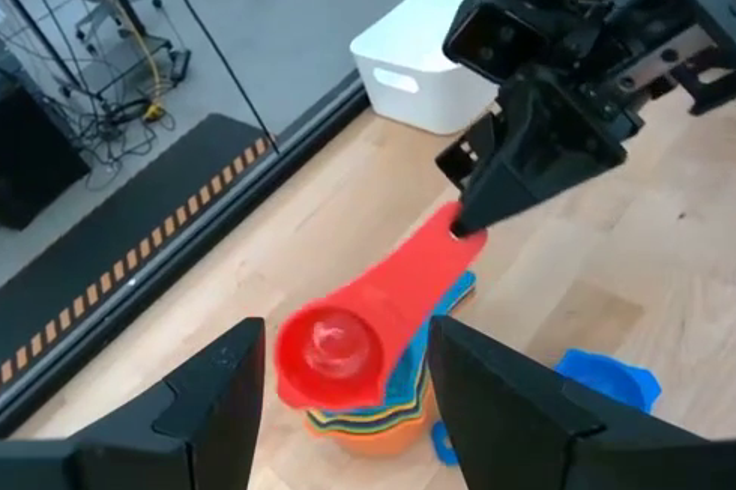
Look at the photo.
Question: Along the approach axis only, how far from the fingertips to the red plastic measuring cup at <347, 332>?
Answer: 11.6 cm

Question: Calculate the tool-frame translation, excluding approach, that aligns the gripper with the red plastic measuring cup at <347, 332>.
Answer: right by 1.0 cm, down by 6.0 cm

